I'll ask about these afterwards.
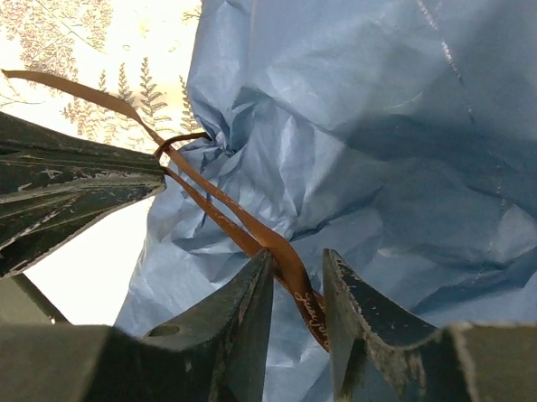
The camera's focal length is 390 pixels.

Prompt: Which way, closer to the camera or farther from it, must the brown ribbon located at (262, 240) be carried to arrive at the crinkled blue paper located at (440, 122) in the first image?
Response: closer

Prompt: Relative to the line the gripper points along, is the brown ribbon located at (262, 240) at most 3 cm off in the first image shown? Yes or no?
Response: yes

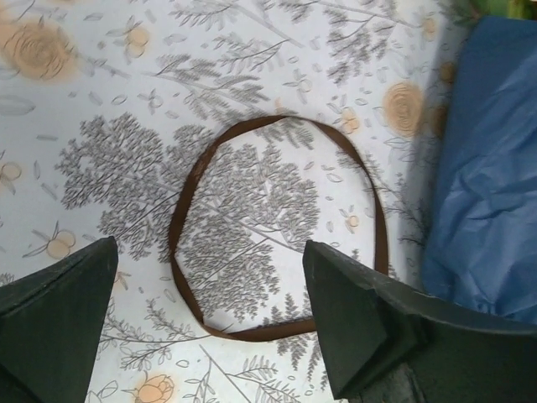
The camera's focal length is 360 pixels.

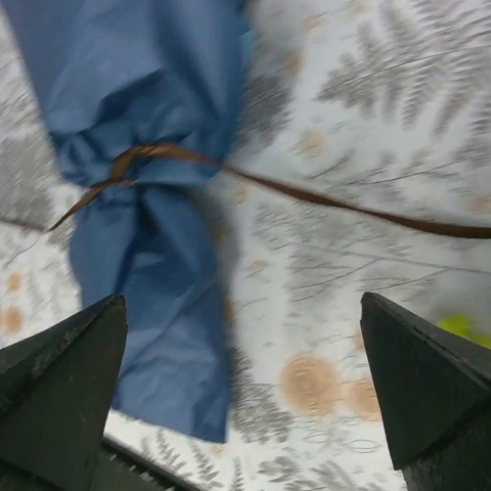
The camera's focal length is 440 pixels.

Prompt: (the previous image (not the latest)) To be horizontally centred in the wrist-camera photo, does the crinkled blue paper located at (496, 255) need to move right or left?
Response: left

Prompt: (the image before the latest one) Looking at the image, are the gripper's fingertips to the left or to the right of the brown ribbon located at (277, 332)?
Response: left

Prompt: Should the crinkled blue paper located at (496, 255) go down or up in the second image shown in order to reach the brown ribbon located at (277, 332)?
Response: down

